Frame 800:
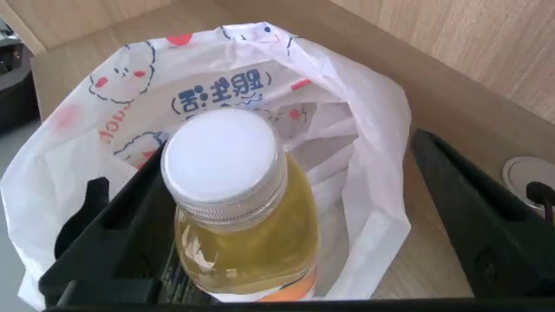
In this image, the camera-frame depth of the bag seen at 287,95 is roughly 30 centimeters.
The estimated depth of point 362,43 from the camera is 41 centimeters.
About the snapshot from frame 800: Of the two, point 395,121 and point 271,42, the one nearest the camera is point 395,121.
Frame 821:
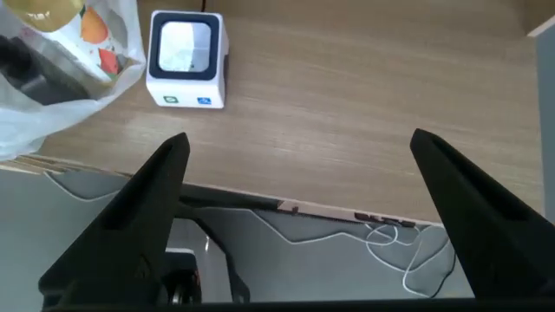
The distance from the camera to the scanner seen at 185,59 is 36 centimeters.
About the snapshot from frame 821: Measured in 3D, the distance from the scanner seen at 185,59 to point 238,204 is 81 centimeters.
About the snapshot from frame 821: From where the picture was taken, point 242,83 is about 42 centimeters away.
